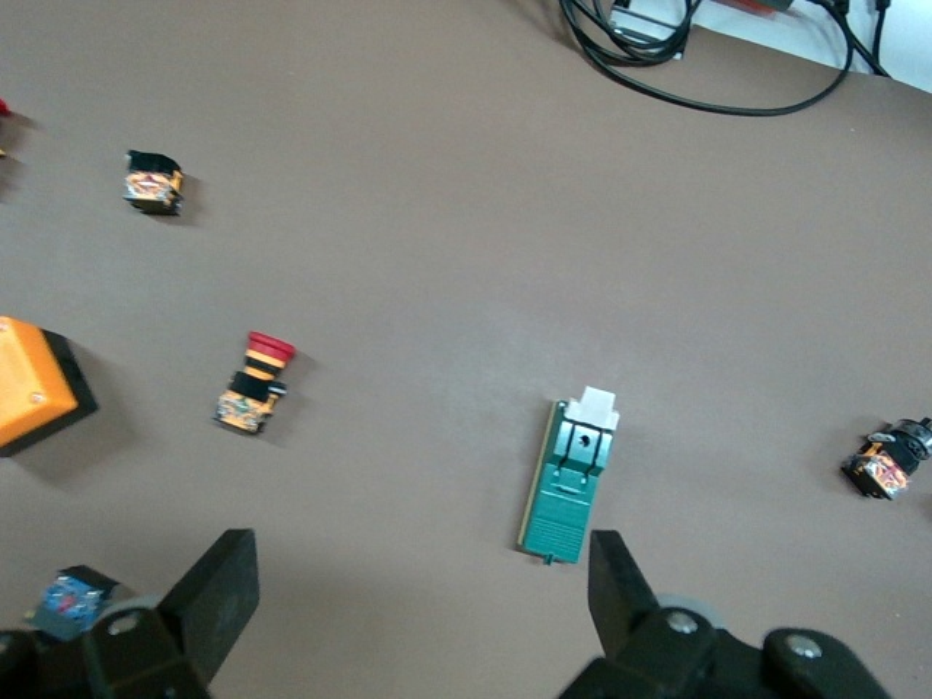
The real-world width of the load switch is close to 4.8 cm.
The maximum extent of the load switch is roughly 13.8 cm.
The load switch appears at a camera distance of 43.3 cm.
